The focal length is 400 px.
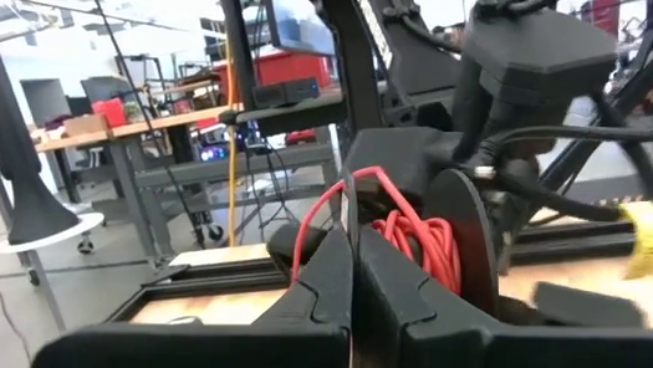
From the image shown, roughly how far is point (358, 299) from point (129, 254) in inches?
134.22

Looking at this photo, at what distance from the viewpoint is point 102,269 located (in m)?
2.892

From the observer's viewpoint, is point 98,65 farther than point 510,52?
Yes

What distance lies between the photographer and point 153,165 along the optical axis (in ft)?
8.175

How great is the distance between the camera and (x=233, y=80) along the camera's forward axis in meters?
1.009

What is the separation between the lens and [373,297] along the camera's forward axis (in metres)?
0.074

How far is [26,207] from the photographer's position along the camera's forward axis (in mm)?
1540

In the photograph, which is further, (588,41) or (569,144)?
(569,144)

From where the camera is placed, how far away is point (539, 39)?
19.2 centimetres

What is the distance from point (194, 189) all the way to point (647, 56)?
99.63 inches

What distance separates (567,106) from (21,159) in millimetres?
1856

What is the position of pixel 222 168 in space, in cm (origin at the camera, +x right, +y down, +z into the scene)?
(-62.0, -9.2, 236.4)

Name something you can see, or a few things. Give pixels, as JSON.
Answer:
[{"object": "red coil", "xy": [417, 238]}]

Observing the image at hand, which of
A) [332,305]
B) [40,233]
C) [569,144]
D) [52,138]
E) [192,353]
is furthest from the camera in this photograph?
[52,138]

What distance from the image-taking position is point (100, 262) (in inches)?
118.82

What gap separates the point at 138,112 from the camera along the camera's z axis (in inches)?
95.81

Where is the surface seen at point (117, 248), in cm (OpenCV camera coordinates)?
(-175.1, 53.7, 330.1)

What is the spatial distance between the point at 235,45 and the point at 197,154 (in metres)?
2.021
